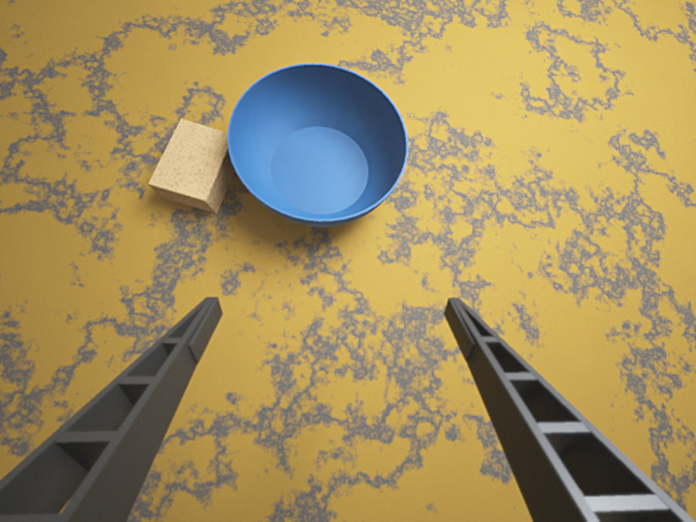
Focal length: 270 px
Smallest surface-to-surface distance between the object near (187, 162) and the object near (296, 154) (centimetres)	1.0 centimeters
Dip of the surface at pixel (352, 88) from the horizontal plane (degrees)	79°
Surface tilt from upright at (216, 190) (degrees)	1°
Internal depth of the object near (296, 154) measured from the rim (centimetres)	5.2 centimeters
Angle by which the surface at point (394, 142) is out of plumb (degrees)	17°
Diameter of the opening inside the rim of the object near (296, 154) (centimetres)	15.5 centimeters
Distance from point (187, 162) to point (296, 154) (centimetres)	10.4 centimeters
